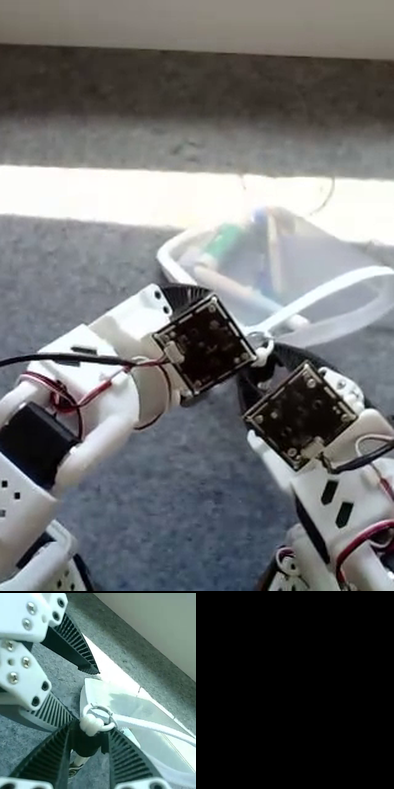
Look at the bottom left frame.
Relative to the camera, point 94,664 sits at a depth of 17 cm.
Along the camera's viewing axis, point 130,607 is 50 cm out.
Looking through the camera, point 98,643 is about 42 cm away.
Between point 83,723 and point 25,755, the one more in the foreground is point 83,723.
Between point 158,632 and point 25,755, the distance is 42 cm.
